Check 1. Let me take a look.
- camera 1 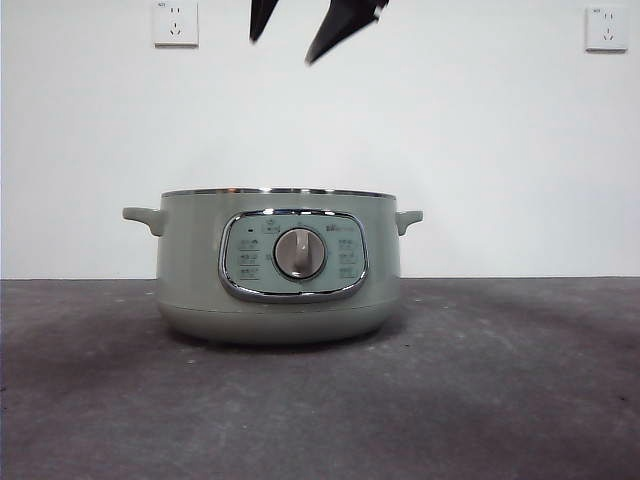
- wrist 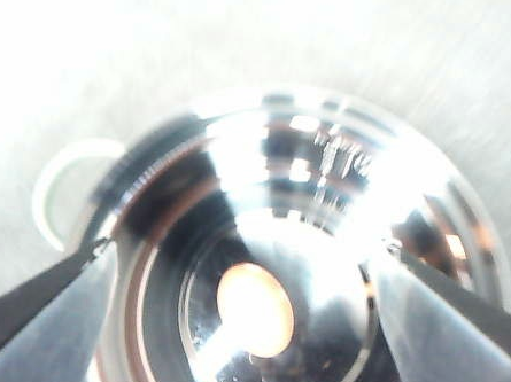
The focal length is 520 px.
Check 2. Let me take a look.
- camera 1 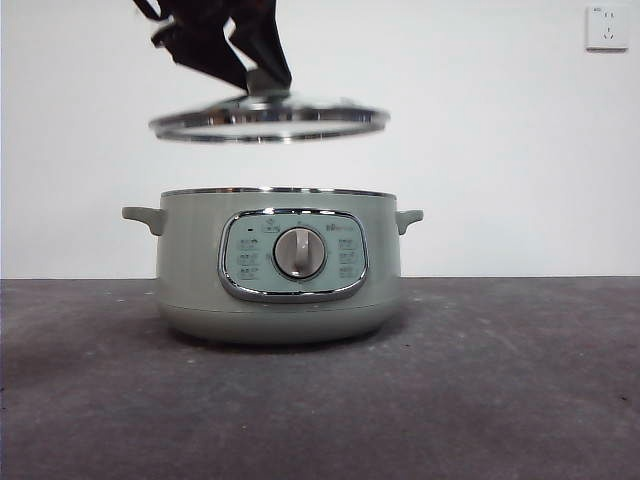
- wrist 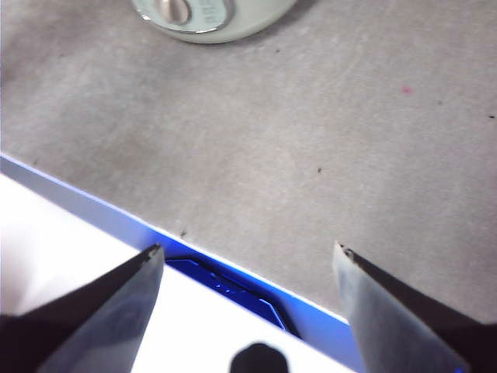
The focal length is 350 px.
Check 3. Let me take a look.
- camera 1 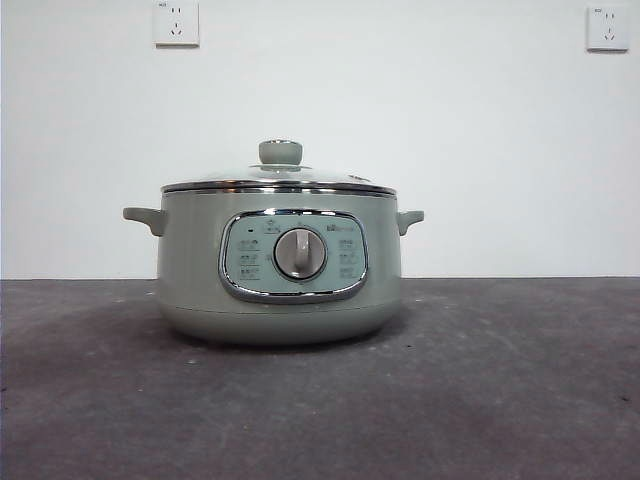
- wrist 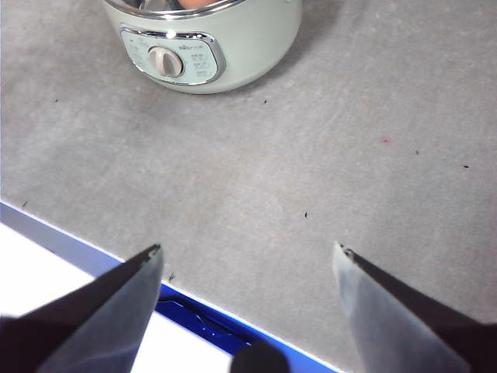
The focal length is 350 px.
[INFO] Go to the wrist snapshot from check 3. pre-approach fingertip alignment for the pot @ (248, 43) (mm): 6 left / 79 up
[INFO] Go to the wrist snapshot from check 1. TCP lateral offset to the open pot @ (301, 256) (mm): 35 right
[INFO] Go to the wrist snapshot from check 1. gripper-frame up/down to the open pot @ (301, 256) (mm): 132 down
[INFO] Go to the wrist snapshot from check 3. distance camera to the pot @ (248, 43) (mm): 391
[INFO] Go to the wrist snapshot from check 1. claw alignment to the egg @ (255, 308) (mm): 3 right / 162 down
